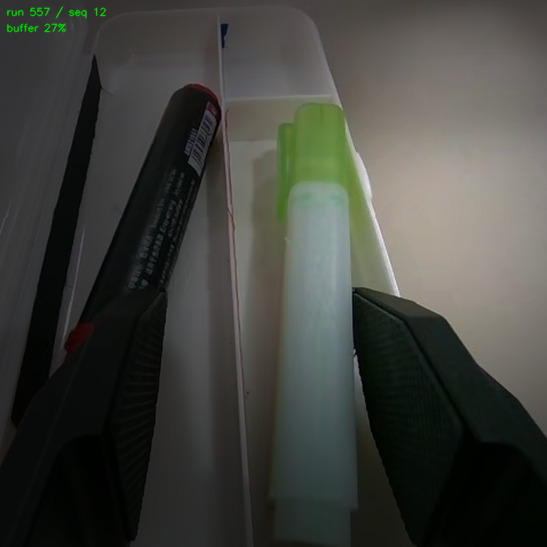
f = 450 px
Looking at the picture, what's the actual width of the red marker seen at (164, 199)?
1.7 centimeters.
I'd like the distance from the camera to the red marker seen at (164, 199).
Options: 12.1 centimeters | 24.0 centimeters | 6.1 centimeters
12.1 centimeters
